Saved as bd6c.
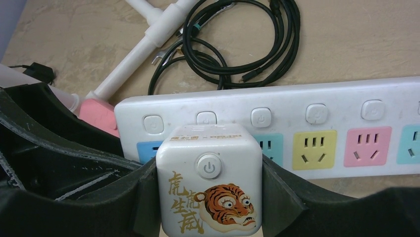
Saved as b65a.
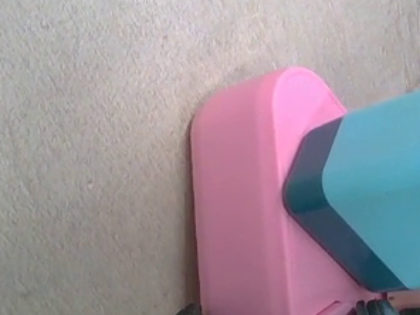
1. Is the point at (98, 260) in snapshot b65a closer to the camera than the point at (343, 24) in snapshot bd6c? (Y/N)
Y
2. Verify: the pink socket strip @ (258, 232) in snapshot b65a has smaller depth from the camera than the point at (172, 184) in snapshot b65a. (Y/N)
Y
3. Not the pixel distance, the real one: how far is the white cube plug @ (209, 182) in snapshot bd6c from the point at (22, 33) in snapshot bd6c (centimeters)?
~70.6 centimeters
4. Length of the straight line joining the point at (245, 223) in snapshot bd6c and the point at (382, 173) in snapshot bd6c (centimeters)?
~13.2 centimeters
